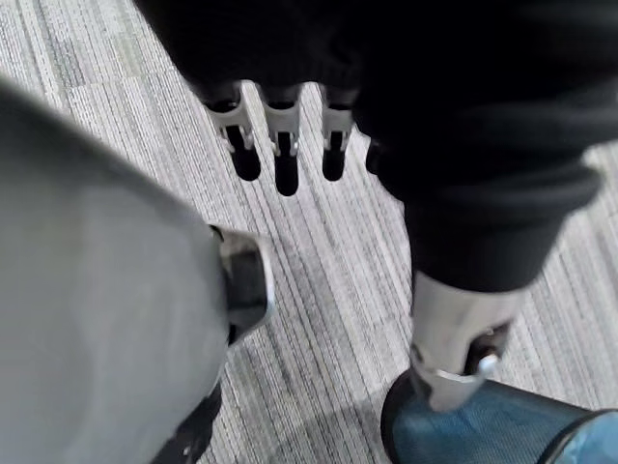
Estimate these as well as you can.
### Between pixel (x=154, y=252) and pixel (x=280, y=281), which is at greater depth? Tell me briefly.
Pixel (x=280, y=281), it's more distant.

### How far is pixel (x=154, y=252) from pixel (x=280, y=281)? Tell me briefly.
roughly 28.6 cm

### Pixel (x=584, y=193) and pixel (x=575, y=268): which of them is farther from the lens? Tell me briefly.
Pixel (x=575, y=268) is the farther one.

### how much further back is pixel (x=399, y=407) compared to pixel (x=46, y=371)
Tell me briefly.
Something like 32.4 cm.

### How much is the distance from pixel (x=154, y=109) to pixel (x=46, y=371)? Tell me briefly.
Somewhere around 37.6 cm.

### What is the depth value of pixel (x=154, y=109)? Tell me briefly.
About 36.2 cm from the camera.

